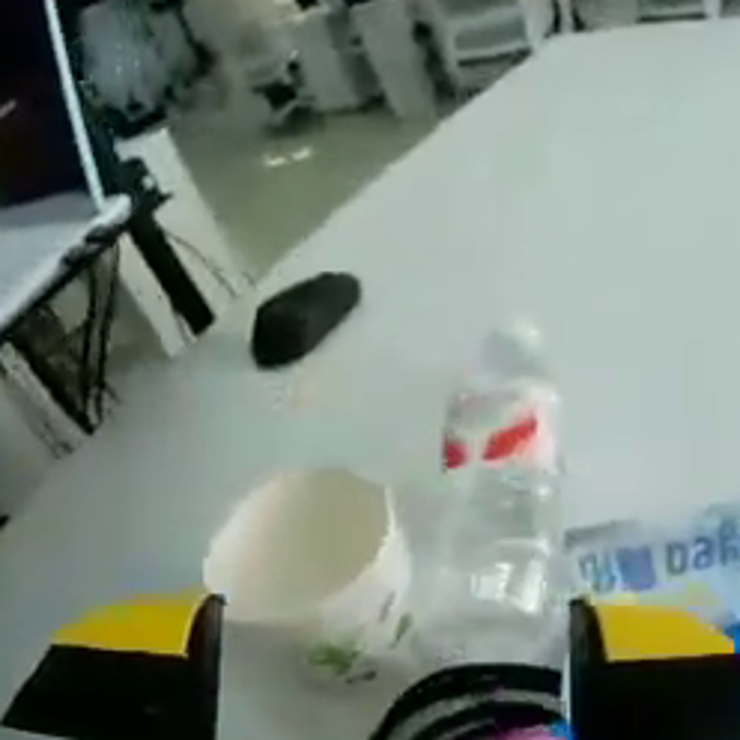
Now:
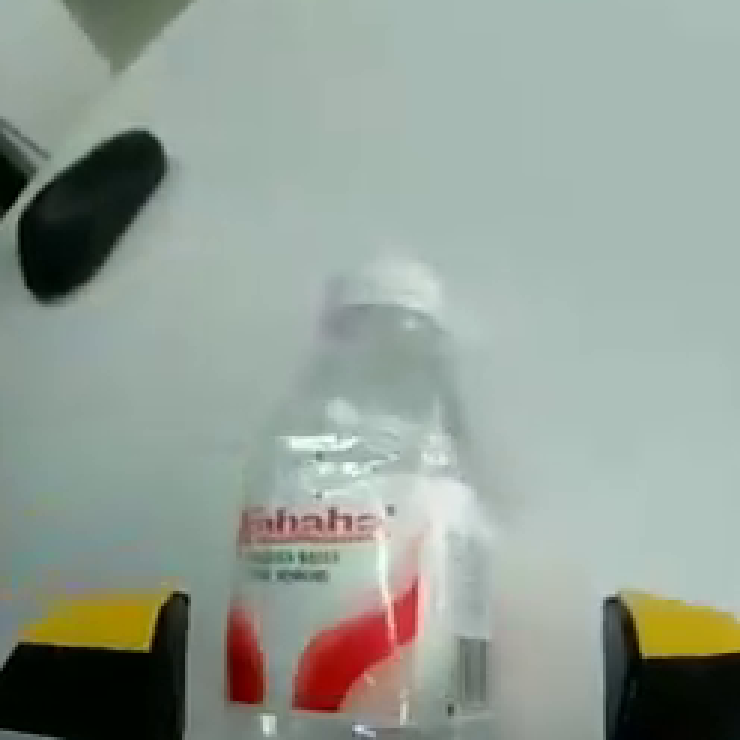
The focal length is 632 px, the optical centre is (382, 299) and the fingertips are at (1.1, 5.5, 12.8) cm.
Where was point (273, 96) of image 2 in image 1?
[436, 257]
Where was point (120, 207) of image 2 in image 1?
[328, 314]
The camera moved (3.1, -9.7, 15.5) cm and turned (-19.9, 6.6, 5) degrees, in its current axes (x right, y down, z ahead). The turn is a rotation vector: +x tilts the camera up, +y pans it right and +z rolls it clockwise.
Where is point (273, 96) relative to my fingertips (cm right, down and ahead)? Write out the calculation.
In image 1: (436, 257)
Lens distortion: small
Corrected for the turn = (436, 257) rotated by (19.9, -6.6, -5) degrees = (350, 20)
Shift in x = 350 - 273 = 77 px
Pixels from centre = 350 - 382 = -32 px
Depth = (focal length × move right - pixels from centre × move ahead) / shift = (632 × 3.1 - (-32) × 15.5) / 77 = (1959.2 - (-496)) / 77 = 2455.2 / 77 = 31.9 cm
Right of the camera ≈ -5.8 cm
Down from the camera ≈ -10.7 cm
From the fingertips = (right, down, depth) - fingertips = (-5.8, -10.7, 31.9) - (1.1, 5.5, 12.8) = (-6.9, -16.2, 19.1) cm
Between the fingers? no
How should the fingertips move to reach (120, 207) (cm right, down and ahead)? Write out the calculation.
In image 1: (328, 314)
Lens distortion: too large to triangulate
Depth by eye ≈ 28.5 cm
Right of the camera ≈ -12.7 cm
Down from the camera ≈ -4.4 cm
From the fingertips = (right, down, depth) - fingertips = (-12.7, -4.4, 28.5) - (1.1, 5.5, 12.8) = (-13.8, -9.9, 15.7) cm
Between the fingers? no
